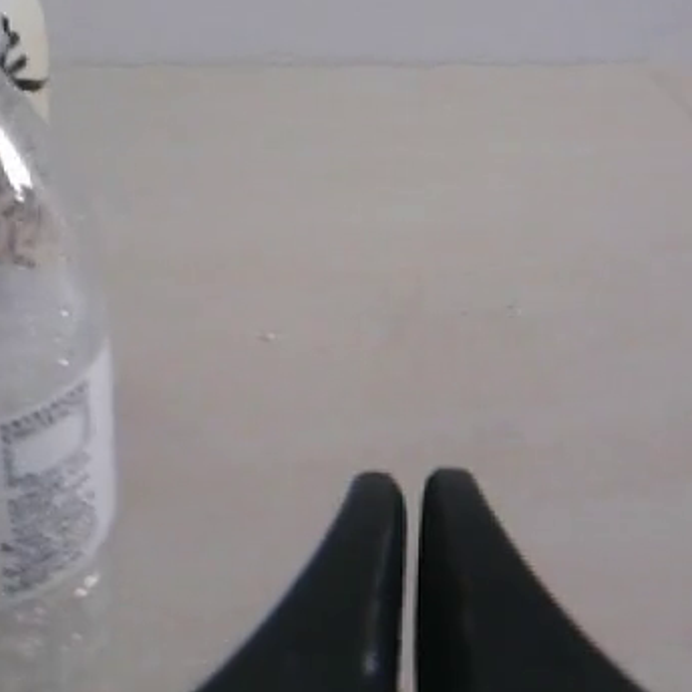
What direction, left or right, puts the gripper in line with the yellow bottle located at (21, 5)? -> left
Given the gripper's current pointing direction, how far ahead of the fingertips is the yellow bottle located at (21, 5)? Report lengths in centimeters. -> 18.0 centimeters
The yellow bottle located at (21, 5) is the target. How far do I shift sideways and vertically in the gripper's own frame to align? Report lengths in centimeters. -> left: 10.6 centimeters, then up: 4.7 centimeters
